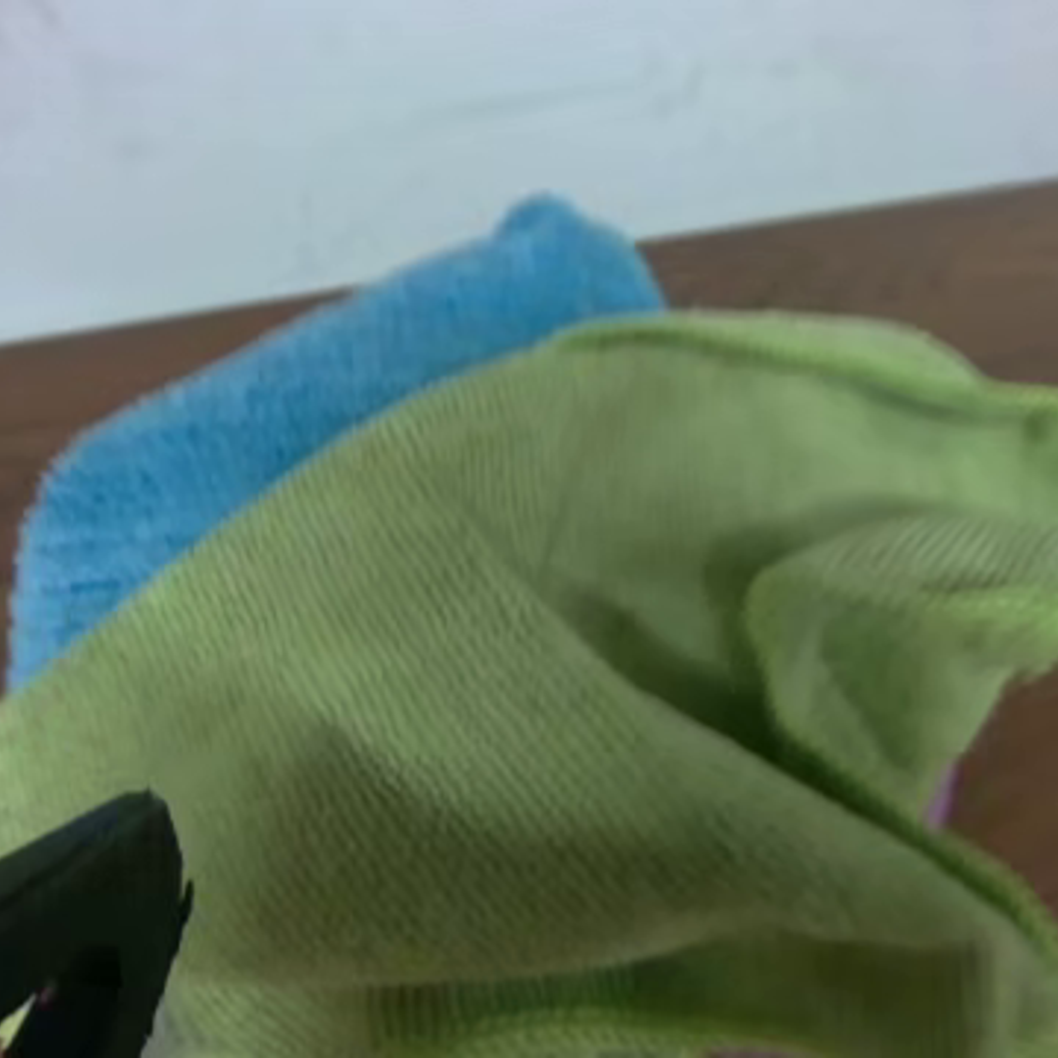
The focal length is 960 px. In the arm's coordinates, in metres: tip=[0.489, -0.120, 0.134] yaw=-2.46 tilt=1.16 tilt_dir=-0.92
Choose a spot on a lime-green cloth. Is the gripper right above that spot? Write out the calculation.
Lime-green cloth: at (645, 883)
Spot straight below the gripper: (600, 1018)
Offset right in the image ≈ 0.005 m
Offset up in the image ≈ 0.013 m
Image right, in the arm's axes = (cos(yaw), sin(yaw)) = (cos(-2.46), sin(-2.46)) = (-0.777, -0.630)
Image up, in the arm's axes = (-sin(yaw), cos(yaw)) = (0.630, -0.777)
Move = offset right · image right + offset up · image up = 0.005 · (-0.777, -0.630) + 0.013 · (0.630, -0.777) = (0.004, -0.013) m
New position = tip + move = (0.489, -0.120) + (0.004, -0.013) = (0.493, -0.133) m
Length of the move = √(0.004² + (-0.013)²) = 0.014 m
Lined up (within 0.02 m)? 0.014 < 0.02, so yes
